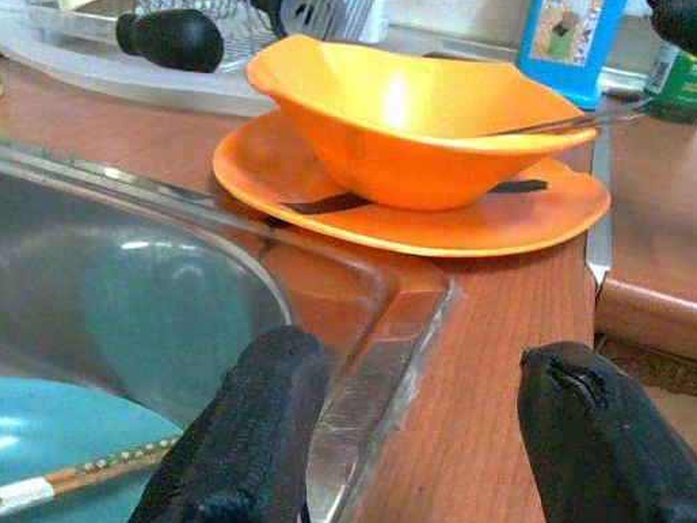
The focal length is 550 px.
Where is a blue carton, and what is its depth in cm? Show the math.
Pixel: (572, 39)
Endpoints: (527, 26), (609, 48)
Size in the image = √((609 - 527)² + (48 - 26)²) = 85 px
Physical size ≈ 8.9 cm
Distance = focal length × physical size / size in the image = 550 × 8.9 / 85 = 57.6 cm
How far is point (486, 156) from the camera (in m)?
0.239
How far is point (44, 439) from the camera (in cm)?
29.1
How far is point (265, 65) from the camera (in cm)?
29.2
